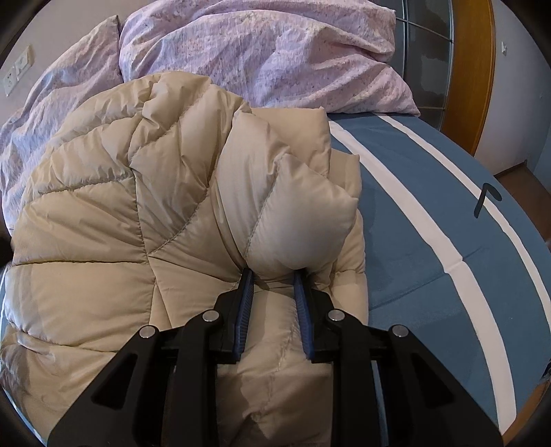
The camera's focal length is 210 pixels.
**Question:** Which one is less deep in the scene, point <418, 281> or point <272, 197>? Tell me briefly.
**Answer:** point <272, 197>

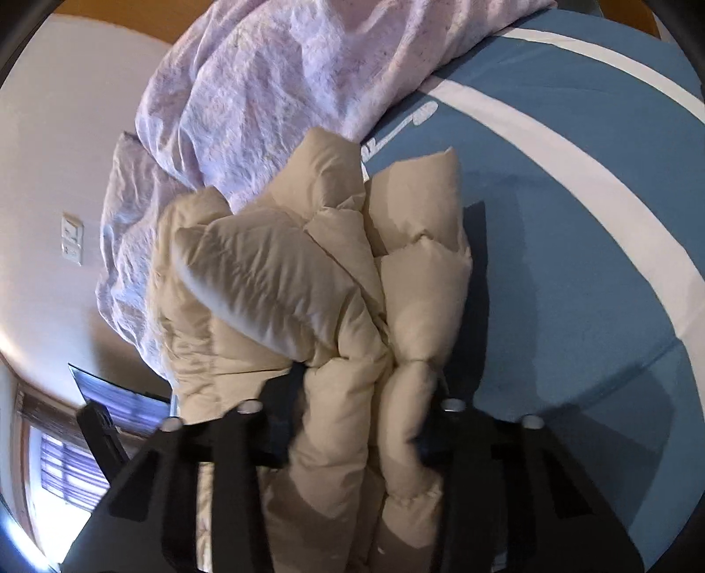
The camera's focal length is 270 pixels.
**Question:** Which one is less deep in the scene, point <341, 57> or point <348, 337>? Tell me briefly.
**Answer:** point <348, 337>

